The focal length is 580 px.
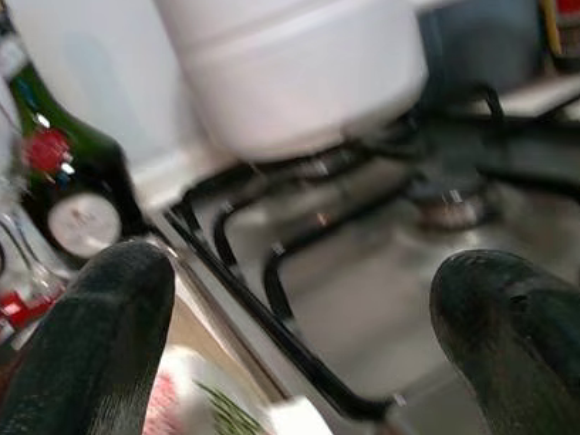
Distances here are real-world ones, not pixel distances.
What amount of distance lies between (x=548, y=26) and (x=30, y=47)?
455mm

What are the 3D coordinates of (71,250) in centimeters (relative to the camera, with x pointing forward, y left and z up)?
(45.4, 17.7, -2.7)

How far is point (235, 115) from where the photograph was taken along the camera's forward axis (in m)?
0.40

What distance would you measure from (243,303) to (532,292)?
251 mm

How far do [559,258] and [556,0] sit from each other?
0.32 meters

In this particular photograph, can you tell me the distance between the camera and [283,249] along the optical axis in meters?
0.28

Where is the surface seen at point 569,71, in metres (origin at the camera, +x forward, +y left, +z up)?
(0.499, -0.235, 0.123)

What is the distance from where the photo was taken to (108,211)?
45.9 centimetres

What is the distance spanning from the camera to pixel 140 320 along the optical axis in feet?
0.26

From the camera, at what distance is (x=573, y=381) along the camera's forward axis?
6.4 cm

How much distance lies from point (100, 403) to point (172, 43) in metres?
0.40

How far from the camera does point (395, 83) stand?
0.40 m

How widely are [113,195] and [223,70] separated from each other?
5.86 inches

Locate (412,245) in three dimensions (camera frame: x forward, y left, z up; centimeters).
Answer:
(29.8, -6.2, -1.4)

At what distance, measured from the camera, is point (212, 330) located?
12.63 inches

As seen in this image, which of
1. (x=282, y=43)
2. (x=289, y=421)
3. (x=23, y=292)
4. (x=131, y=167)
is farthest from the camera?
(x=131, y=167)

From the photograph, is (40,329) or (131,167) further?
(131,167)

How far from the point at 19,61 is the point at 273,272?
0.989 feet

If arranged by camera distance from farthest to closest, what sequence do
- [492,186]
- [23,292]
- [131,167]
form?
[131,167]
[23,292]
[492,186]

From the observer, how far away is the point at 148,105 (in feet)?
1.84

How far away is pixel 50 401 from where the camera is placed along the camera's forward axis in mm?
56

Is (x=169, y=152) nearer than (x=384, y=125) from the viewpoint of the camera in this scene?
No

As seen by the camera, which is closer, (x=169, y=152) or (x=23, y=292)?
(x=23, y=292)
